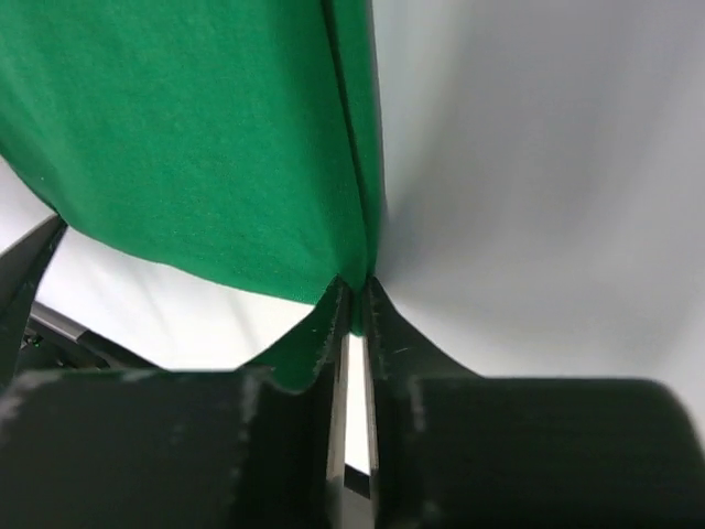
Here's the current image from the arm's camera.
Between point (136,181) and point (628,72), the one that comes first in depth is point (628,72).
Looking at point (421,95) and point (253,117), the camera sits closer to point (421,95).
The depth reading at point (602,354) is 11.9 cm.
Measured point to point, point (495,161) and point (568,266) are 3.3 cm apart.
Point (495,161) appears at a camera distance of 10.4 cm.
